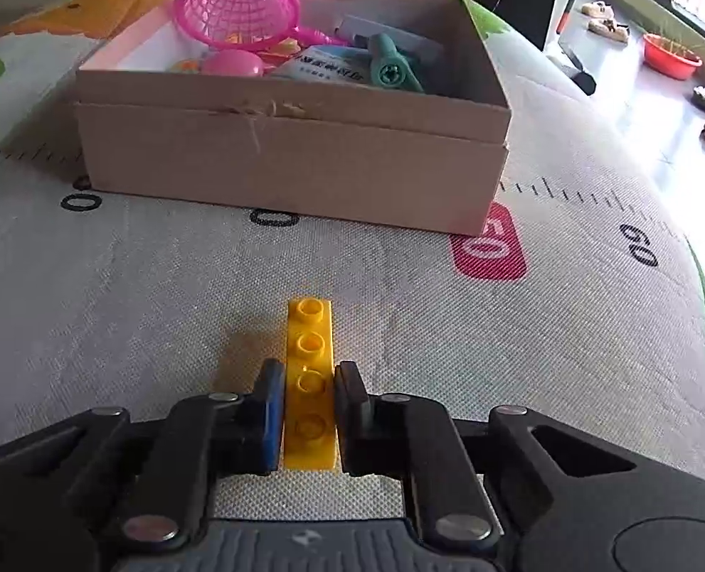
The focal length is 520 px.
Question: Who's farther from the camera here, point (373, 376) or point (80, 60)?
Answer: Point (80, 60)

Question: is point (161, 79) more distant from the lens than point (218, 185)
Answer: No

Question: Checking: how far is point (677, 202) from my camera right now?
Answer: 133.6 centimetres

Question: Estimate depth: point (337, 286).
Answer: 22.3 centimetres

